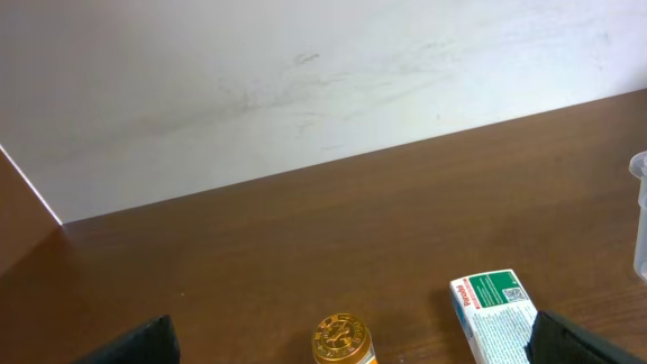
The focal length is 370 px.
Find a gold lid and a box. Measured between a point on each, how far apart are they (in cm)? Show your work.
Gold lid: pixel (342, 337), depth ≈ 24.0 cm
Box: pixel (497, 312), depth ≈ 25.8 cm
Gap in the image plane ≈ 11.0 cm
Depth gap = 25.8 - 24.0 = 1.8 cm
Distance = √(gap in the image plane² + depth gap²) = √(11.0² + 1.8²) = 11.1 cm
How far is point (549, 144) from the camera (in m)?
0.516
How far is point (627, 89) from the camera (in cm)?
60.7
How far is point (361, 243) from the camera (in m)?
0.416
